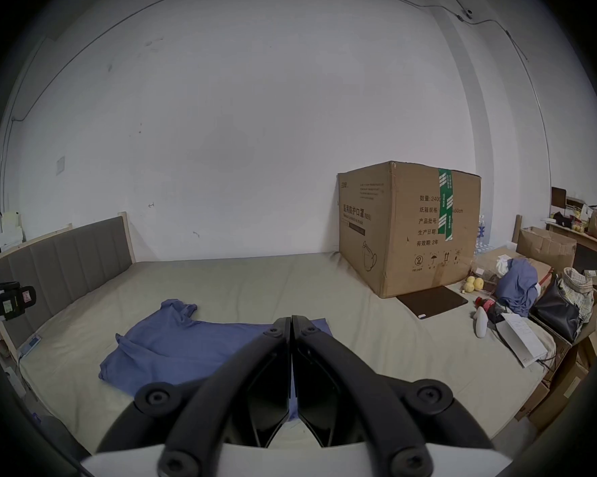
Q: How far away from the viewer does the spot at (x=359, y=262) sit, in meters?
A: About 0.885 m.
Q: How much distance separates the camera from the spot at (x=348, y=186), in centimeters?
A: About 97.5 cm.
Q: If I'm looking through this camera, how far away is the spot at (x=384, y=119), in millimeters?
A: About 1044 mm.
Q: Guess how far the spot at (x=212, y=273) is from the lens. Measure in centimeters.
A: About 91.8 cm.
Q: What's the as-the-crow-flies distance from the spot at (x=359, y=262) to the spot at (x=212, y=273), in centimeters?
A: About 74.0 cm.
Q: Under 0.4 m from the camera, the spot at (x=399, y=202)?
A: No.
